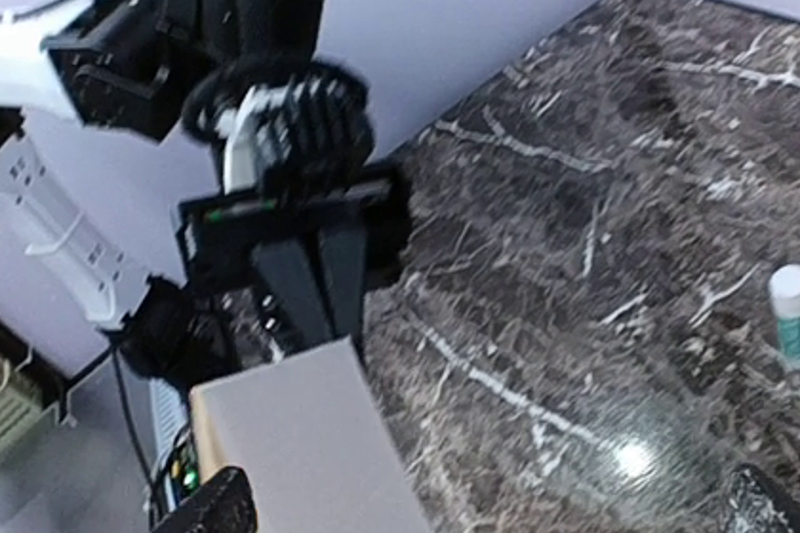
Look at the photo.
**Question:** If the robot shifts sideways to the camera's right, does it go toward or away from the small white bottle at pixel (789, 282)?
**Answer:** Toward

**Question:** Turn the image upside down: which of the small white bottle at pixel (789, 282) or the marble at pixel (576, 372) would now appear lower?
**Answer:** The small white bottle

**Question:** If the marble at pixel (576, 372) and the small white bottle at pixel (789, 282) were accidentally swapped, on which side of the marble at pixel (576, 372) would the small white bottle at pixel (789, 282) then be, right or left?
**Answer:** Left

